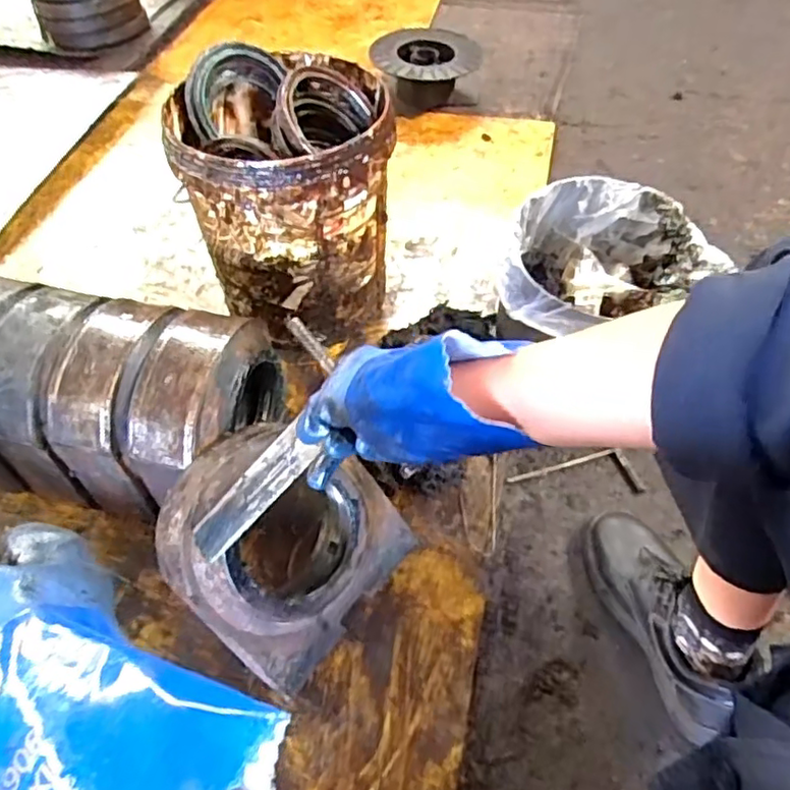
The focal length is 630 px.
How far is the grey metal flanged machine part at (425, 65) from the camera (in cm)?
160.8
